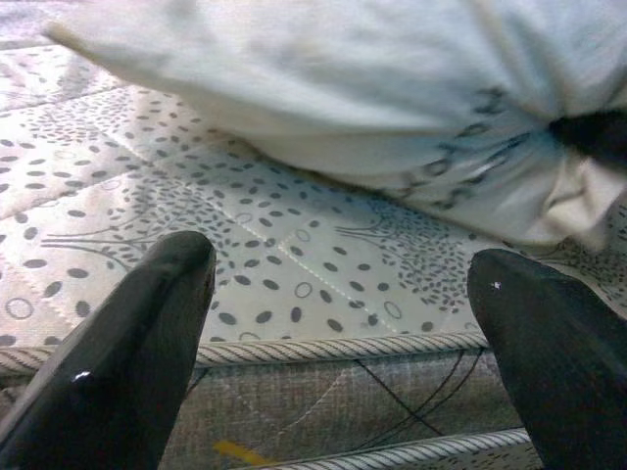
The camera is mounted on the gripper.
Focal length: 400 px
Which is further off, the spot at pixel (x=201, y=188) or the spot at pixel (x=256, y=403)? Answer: The spot at pixel (x=201, y=188)
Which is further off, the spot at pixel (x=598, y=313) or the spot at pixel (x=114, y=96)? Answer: The spot at pixel (x=114, y=96)
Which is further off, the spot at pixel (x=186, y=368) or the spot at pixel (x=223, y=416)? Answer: The spot at pixel (x=223, y=416)
